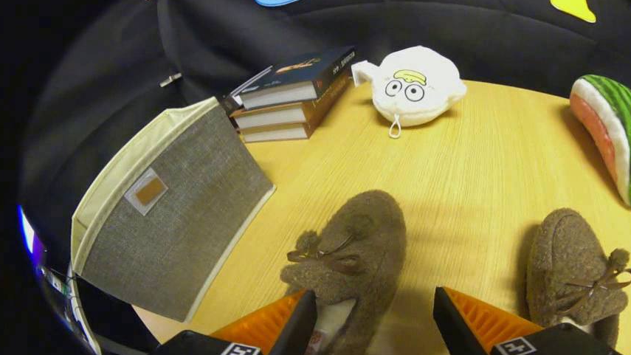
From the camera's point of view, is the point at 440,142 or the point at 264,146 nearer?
the point at 440,142

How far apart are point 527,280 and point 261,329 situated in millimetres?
206

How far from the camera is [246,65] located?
0.848m

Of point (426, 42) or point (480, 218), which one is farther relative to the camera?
point (426, 42)

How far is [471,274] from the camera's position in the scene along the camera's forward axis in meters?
0.170

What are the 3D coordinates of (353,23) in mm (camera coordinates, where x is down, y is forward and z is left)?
(-535, 583, -75)

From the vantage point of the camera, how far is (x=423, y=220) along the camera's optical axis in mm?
236

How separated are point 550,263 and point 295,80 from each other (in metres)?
0.428

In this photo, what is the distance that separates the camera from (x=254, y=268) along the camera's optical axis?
0.269m

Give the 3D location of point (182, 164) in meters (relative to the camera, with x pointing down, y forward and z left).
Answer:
(-0.018, 0.228, 0.142)

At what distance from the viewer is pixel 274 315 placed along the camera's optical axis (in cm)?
10.6

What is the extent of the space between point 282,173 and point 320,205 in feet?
0.382

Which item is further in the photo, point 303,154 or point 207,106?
point 303,154

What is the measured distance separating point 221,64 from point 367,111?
2.550ft

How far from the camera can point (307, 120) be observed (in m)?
0.420

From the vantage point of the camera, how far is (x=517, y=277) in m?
0.144

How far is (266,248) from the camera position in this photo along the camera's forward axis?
28.6cm

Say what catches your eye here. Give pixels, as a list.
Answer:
- brown fuzzy shoe [347,269]
